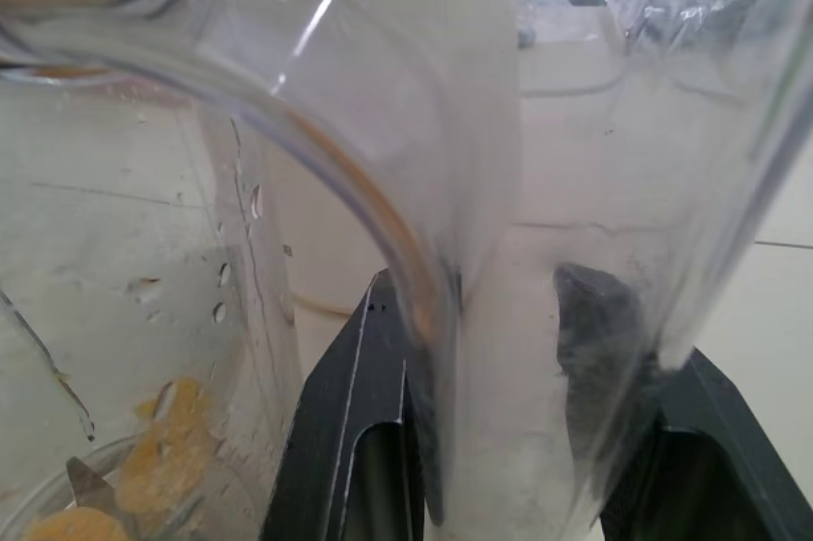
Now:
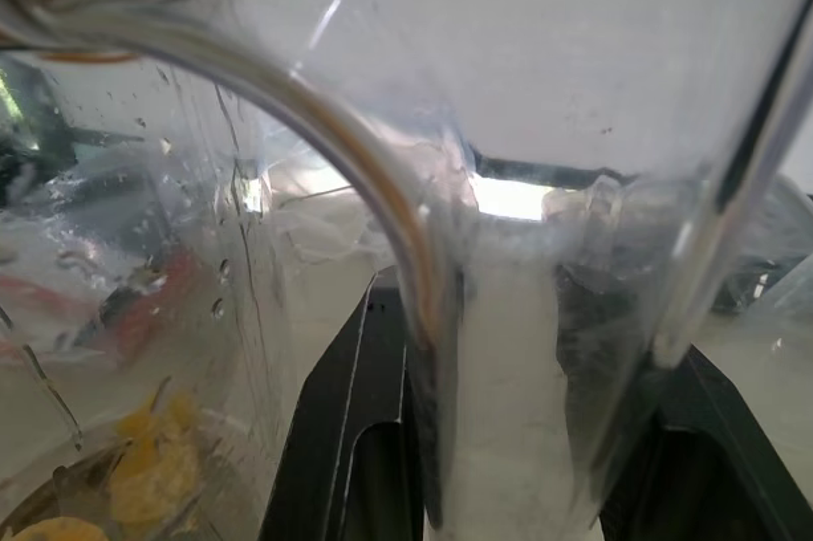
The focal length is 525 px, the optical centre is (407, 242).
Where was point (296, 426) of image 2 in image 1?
on the gripper
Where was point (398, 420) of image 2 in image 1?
on the gripper
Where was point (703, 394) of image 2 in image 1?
on the gripper
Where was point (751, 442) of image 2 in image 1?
on the gripper
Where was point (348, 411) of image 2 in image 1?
on the gripper
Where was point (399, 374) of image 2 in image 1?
on the gripper
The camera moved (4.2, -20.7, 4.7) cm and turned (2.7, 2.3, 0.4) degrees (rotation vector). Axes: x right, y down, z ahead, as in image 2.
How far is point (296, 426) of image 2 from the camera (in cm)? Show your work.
Same point in image 1: it moves with the camera, so can't triangulate
Estimated depth ≈ 5.9 cm
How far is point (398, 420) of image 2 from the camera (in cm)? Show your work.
Same point in image 1: it moves with the camera, so can't triangulate
Estimated depth ≈ 6.4 cm
